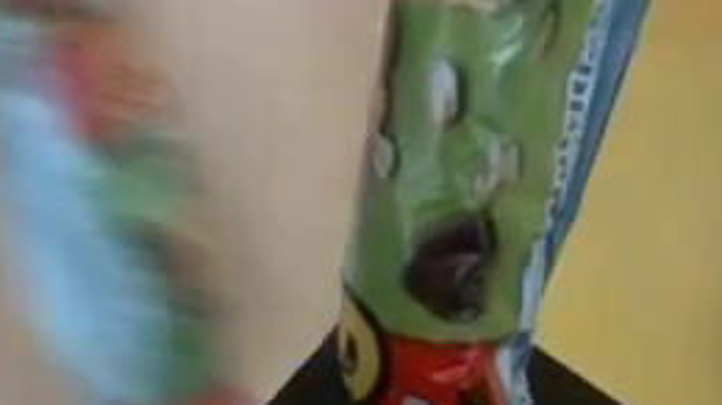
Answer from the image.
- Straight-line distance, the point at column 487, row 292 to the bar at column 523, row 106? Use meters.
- 0.014 m
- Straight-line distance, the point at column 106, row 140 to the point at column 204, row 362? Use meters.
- 0.064 m
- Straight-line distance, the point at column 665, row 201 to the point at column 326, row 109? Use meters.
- 0.101 m
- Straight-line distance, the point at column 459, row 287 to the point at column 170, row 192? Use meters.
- 0.179 m
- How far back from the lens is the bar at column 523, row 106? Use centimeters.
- 6.3 cm
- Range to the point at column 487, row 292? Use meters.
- 0.066 m
